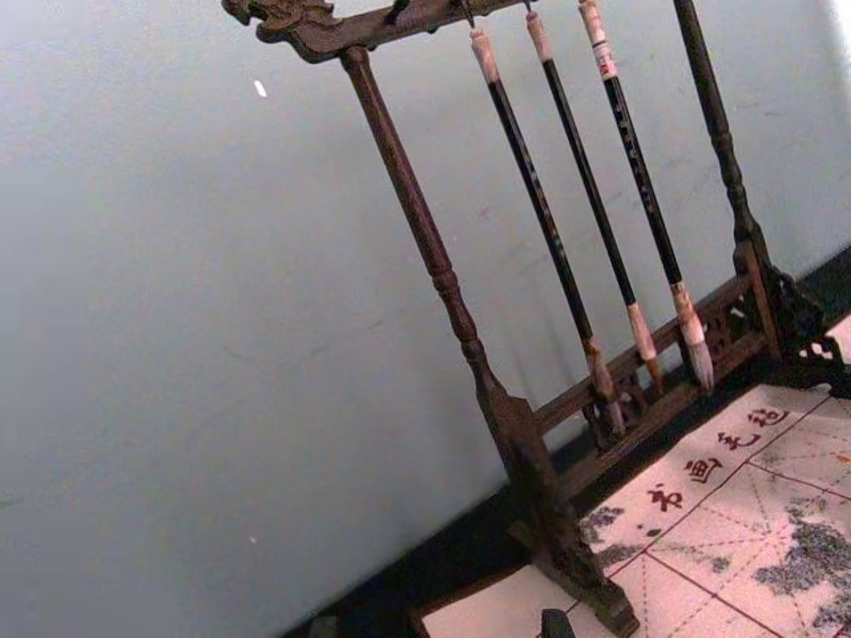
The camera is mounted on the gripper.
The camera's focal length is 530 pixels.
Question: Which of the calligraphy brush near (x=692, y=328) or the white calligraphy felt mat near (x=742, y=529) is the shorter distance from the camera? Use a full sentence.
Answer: For the calligraphy brush near (x=692, y=328) versus the white calligraphy felt mat near (x=742, y=529), closer to the camera is the white calligraphy felt mat.

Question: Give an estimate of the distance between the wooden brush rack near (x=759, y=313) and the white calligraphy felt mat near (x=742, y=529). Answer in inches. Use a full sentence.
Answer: In the real scene, the wooden brush rack near (x=759, y=313) and the white calligraphy felt mat near (x=742, y=529) are separated by 5.9 in, point to point.

